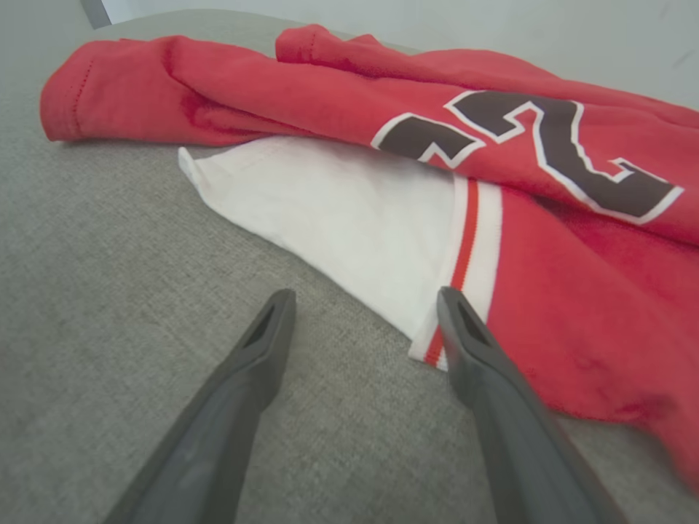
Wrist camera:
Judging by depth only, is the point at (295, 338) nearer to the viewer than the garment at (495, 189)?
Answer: yes
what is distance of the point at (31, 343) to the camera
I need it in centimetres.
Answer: about 11.7 centimetres
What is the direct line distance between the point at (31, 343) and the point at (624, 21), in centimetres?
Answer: about 49.8 centimetres
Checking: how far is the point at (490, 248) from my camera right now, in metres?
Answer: about 0.111 metres
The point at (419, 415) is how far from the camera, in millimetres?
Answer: about 83 millimetres
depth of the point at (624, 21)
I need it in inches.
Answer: about 13.0 inches
